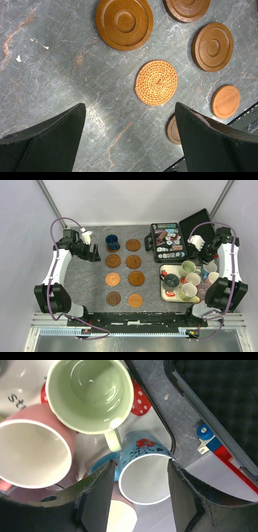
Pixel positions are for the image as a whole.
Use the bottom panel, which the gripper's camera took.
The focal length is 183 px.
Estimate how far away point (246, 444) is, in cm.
20.7
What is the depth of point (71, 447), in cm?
19.8
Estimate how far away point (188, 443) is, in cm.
34.9
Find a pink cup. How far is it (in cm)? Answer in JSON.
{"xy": [27, 453], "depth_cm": 22.9}
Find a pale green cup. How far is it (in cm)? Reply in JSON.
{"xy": [89, 391], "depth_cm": 26.5}
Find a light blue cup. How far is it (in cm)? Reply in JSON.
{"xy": [144, 480], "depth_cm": 26.8}
